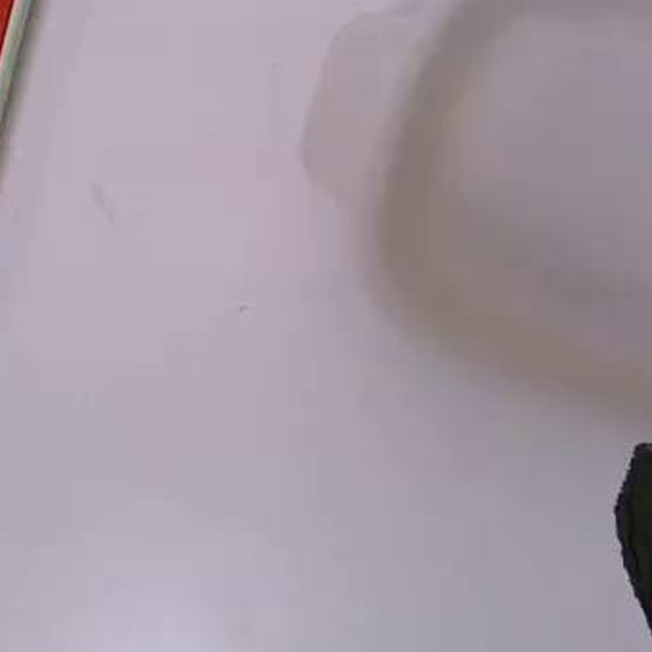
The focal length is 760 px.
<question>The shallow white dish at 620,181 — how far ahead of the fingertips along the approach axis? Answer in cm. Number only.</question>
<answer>16.7</answer>
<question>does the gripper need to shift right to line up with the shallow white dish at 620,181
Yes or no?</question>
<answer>Yes.</answer>
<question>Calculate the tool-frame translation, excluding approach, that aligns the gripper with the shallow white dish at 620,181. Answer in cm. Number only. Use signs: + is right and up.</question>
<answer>12.3, -2.8</answer>
